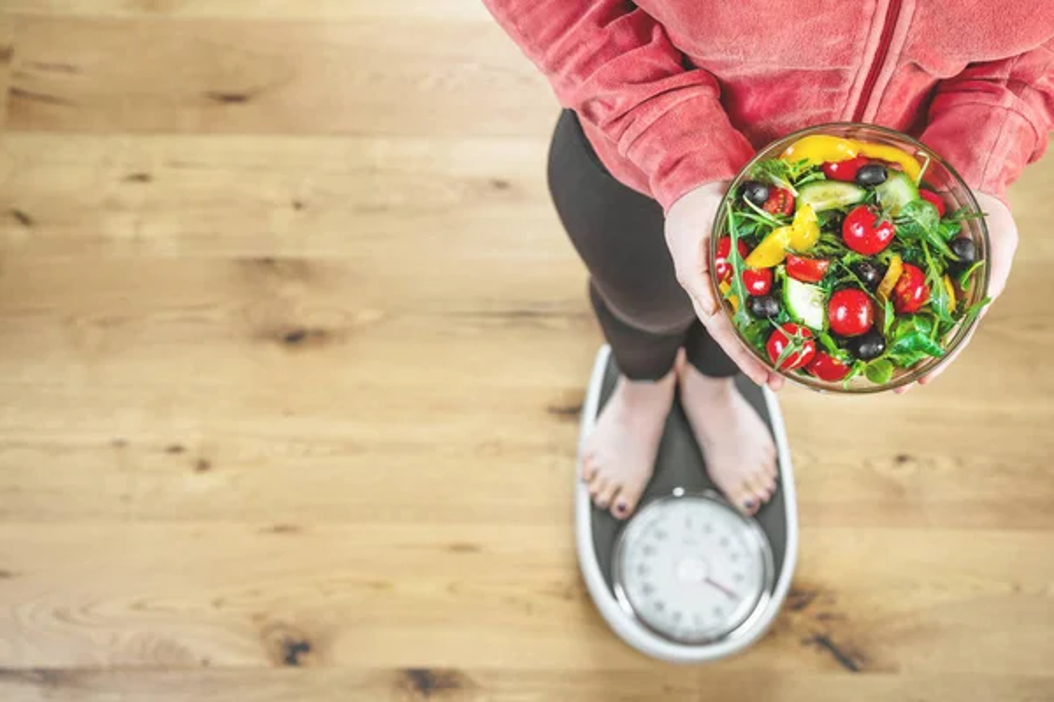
How long does the cucumber slice seen at 830,195 measure from end to end? A rough figure will do. around 50 mm
Tell me the width of the glass bowl in the real world. A rough figure will do. around 200 mm
For a two-finger grasp, how wide is the scale dial? A rough figure will do. around 181 mm
